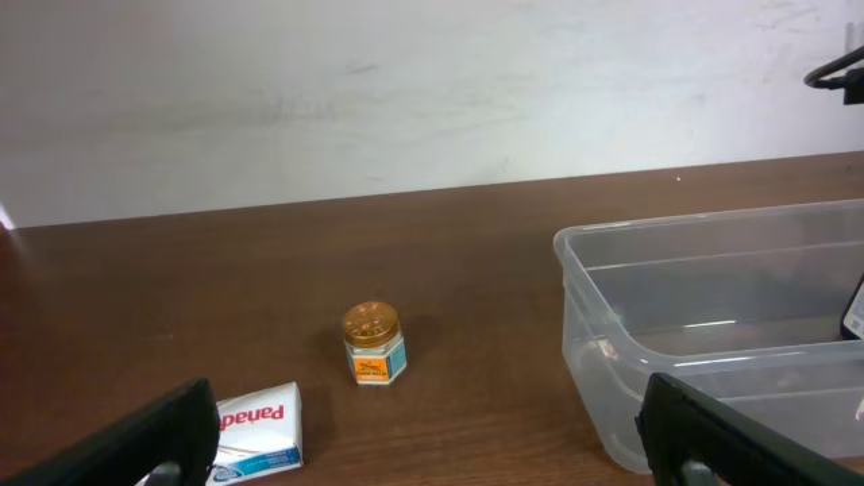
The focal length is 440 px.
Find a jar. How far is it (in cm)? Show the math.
Pixel: (370, 321)
Edge pixels: (367, 302), (381, 385)
Size in pixels = sqrt((381 - 367)^2 + (385 - 302)^2) = 84 px
Real size ≈ 5.9 cm
Distance = focal length * real size / size in pixels = 440 * 5.9 / 84 = 30.9 cm
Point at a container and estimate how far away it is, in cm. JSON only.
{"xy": [706, 294], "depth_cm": 32.3}
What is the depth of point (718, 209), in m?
0.51
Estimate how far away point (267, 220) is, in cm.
57.2
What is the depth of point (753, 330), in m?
0.33
